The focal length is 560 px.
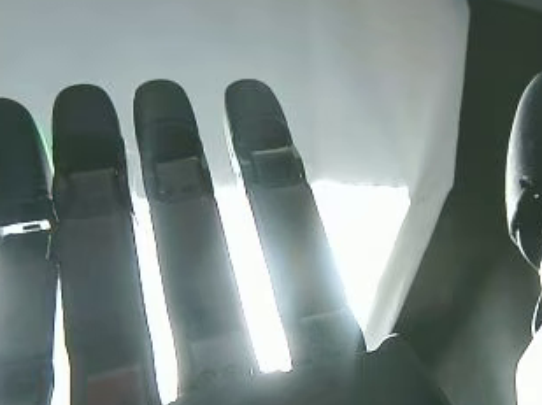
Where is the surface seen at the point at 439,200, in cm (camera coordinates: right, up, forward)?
(20.8, 0.4, 68.7)

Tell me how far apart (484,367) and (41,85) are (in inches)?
28.77

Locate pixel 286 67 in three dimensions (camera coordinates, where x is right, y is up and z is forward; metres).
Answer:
(0.016, 0.118, 0.528)

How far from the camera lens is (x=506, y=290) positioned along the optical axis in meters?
0.816

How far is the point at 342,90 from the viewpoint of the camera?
56.5 cm

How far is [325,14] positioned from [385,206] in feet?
0.705

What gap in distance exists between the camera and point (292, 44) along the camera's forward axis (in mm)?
525

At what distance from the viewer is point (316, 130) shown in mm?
561

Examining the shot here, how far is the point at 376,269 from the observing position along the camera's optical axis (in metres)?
0.672

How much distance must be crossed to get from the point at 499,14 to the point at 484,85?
0.078 meters

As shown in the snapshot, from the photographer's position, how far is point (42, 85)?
0.429 meters

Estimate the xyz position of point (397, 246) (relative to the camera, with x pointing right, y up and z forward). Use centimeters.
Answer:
(15.4, -5.2, 67.6)

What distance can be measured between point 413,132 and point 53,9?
1.217ft

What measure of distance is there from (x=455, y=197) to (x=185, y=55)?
39.0 cm

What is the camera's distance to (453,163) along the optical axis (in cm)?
68.0

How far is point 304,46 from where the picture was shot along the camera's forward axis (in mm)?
532

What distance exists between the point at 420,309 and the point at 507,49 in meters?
0.351

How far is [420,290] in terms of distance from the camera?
740 mm
